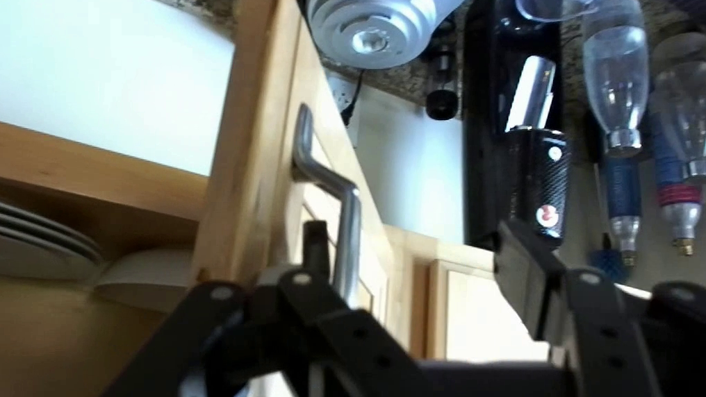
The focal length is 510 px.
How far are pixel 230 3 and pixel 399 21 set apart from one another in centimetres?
31.3

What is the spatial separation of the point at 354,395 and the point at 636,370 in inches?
1.88

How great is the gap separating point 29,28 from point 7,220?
1.513ft

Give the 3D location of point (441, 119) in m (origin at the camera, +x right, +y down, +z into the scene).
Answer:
(0.165, -0.148, 0.970)

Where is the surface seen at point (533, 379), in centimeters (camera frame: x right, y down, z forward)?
(3.3, 3.3, 9.4)

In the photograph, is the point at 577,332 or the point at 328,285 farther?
the point at 328,285

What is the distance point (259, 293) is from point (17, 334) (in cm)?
60.4

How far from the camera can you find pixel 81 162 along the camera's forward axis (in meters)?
0.381

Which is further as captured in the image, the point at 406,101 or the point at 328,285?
the point at 406,101

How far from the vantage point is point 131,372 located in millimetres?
88

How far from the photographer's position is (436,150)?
1003 mm

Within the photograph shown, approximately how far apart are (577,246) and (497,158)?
59.4 cm

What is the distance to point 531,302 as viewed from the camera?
145 millimetres

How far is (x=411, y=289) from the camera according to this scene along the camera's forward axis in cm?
50.0

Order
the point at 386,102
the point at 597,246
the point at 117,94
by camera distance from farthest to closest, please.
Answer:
1. the point at 597,246
2. the point at 386,102
3. the point at 117,94

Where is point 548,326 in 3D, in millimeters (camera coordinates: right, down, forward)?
(52, 34, 138)

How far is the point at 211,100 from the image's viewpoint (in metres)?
0.809

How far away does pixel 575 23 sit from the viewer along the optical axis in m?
0.854

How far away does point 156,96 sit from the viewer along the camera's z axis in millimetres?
767

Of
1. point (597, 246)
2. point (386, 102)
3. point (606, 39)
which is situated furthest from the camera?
point (597, 246)

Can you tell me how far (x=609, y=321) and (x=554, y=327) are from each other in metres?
0.035

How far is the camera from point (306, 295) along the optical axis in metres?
0.116

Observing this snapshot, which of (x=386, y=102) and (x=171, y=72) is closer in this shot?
(x=171, y=72)
